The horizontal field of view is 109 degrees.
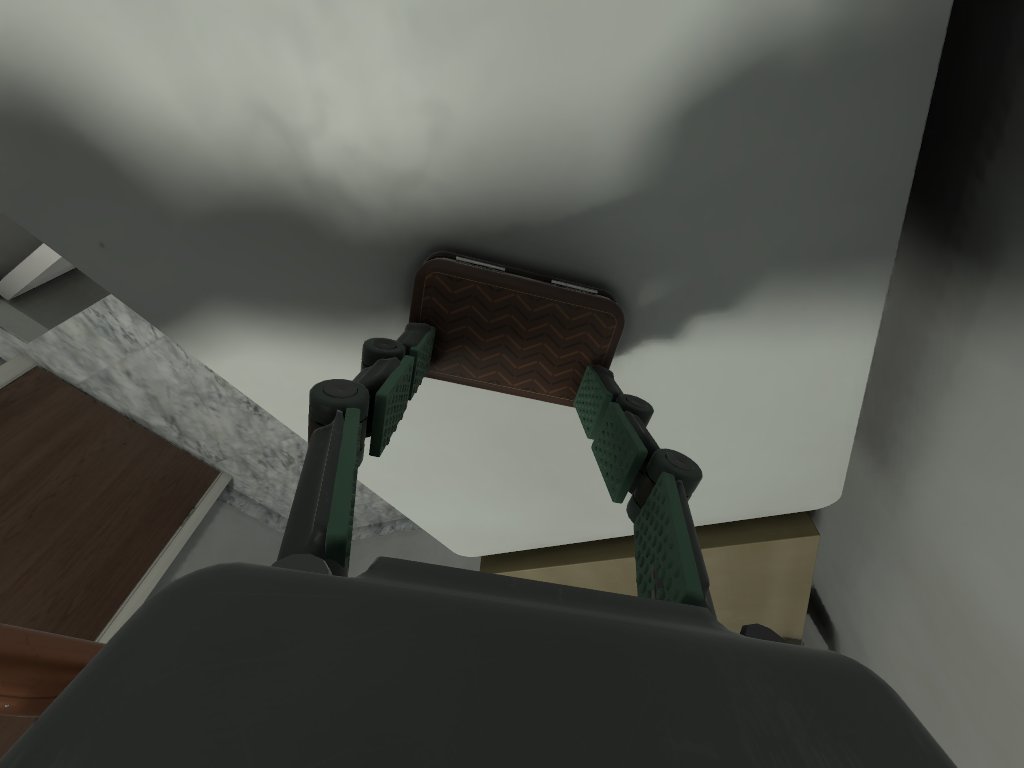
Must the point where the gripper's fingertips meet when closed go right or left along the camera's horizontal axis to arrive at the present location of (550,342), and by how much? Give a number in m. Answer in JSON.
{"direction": "right", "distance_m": 0.021}

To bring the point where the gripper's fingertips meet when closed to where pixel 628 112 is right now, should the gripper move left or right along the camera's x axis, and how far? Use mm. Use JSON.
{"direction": "right", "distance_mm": 48}

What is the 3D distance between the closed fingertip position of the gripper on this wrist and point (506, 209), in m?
0.081

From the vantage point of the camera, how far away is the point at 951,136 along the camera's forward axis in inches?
6.71

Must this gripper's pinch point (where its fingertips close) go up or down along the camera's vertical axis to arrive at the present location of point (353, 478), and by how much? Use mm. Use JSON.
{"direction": "down", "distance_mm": 21}

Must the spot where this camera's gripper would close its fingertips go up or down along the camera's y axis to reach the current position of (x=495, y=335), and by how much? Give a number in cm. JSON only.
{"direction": "up", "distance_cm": 2.4}

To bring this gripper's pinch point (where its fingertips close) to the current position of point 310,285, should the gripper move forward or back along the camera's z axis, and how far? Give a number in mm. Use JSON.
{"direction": "forward", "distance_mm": 34}

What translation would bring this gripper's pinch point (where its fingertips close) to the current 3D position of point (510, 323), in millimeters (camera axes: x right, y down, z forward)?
(1, -29, 9)

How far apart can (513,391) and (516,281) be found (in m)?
0.057

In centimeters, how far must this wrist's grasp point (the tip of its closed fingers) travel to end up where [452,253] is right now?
7.2

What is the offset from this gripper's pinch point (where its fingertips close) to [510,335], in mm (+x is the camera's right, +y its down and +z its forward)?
(1, -24, 12)

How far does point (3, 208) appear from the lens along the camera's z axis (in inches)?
7.27

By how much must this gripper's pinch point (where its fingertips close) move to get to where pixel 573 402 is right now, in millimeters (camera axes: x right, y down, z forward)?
(35, 10, 24)

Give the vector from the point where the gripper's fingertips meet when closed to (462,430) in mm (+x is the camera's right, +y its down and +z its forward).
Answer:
(-37, 37, 114)

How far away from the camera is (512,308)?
0.580 ft

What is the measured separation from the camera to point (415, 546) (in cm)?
197.0

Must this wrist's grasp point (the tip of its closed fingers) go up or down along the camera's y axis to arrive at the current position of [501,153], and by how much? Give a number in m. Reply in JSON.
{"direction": "up", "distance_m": 0.098}

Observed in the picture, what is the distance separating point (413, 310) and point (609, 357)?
0.101 m

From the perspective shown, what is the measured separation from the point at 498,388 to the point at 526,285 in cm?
5.5

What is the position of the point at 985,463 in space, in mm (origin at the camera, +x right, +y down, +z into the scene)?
(269, 45, 207)
